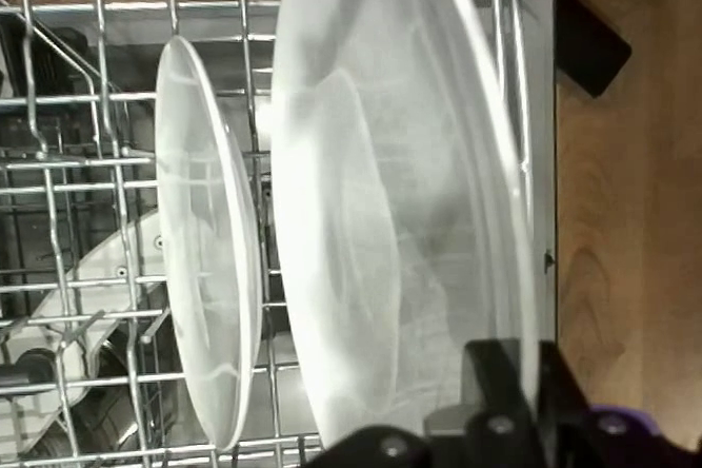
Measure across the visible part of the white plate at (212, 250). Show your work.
Actual size ≈ 17.8 cm
Edge pixels: (190, 44), (232, 446)
Size in pixels = √((232 − 190)² + (446 − 44)²) = 404 px
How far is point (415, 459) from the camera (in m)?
0.120
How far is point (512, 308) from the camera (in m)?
0.156
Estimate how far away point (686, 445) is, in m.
1.175
